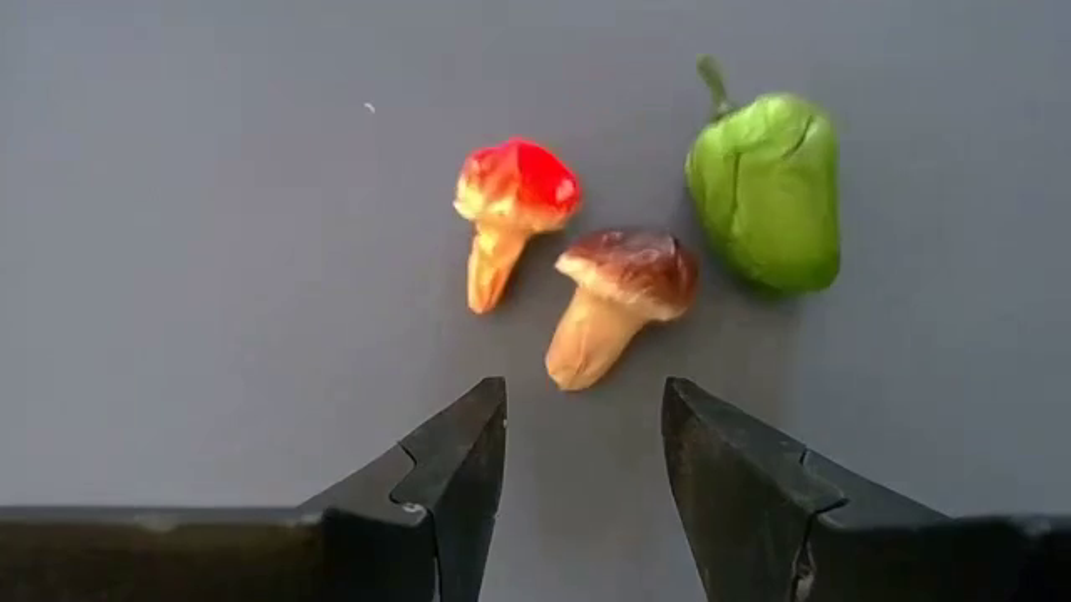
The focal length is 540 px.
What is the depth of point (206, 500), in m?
0.124
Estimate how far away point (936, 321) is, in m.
0.116
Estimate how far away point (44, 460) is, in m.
0.127
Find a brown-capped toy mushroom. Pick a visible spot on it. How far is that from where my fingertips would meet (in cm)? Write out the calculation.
Where the fingertips would meet: pixel (590, 401), depth ~ 11.0 cm
Brown-capped toy mushroom: pixel (630, 266), depth ~ 10.0 cm
Forward = object depth - fingertip depth = 10.0 - 11.0 = -1.0 cm
Right of the fingertips ~ 0.6 cm
Down from the fingertips ~ -2.6 cm
Straight-line distance = sqrt(forward**2 + right**2 + down**2) = sqrt((-1.0)**2 + 0.6**2 + (-2.6)**2) = 2.8 cm
